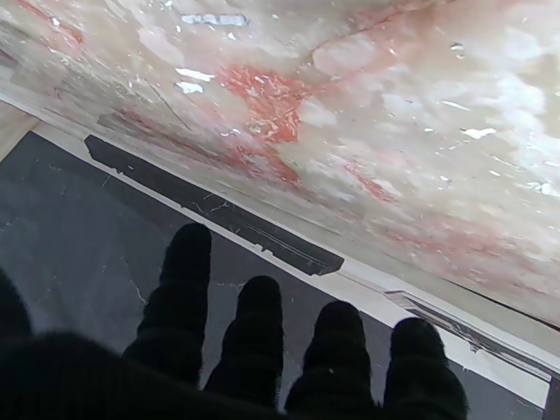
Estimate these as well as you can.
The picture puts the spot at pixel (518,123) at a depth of 19.2 cm.
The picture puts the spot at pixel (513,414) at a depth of 48.5 cm.
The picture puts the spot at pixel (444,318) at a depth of 52.6 cm.
